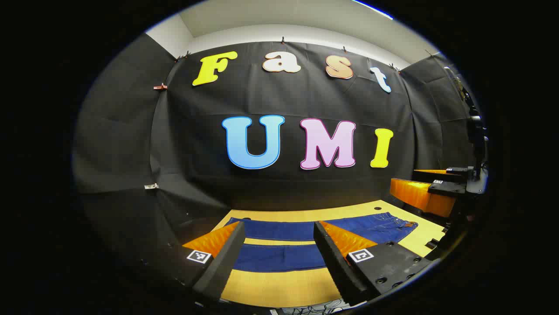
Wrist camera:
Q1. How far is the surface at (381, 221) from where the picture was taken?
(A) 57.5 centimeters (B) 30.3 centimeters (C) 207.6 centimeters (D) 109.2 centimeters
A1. A

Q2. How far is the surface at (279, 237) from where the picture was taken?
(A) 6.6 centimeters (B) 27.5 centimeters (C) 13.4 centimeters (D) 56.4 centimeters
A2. D

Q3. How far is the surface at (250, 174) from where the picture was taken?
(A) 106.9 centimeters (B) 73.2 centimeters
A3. B

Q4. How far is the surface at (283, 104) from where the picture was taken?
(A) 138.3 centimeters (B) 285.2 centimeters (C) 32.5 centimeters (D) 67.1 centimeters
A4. D

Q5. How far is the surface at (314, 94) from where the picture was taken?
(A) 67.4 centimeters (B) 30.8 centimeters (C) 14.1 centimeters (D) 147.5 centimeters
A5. A

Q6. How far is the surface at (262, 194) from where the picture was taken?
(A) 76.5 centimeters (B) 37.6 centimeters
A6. A

